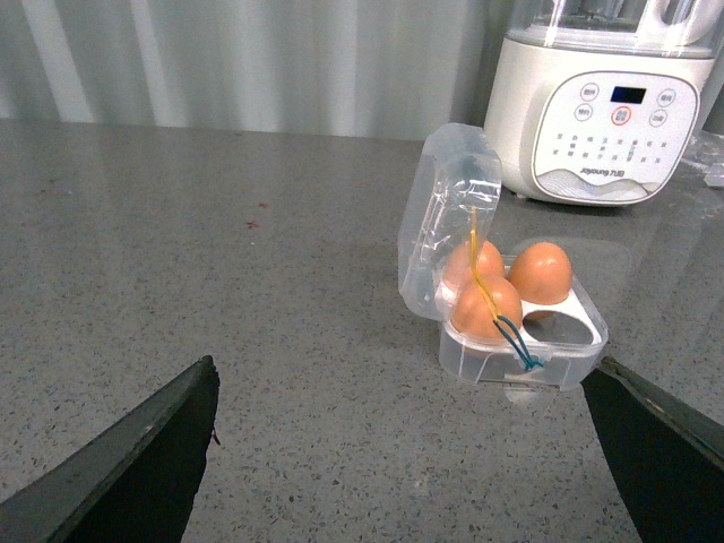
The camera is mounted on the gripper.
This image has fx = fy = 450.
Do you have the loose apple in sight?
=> Nope
Where in the image do you see the box, and how far from the camera (in millimeters)? It may not be in the frame, in which case answer "null".
=> column 480, row 361, 262 millimeters
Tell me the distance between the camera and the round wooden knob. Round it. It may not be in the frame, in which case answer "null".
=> null
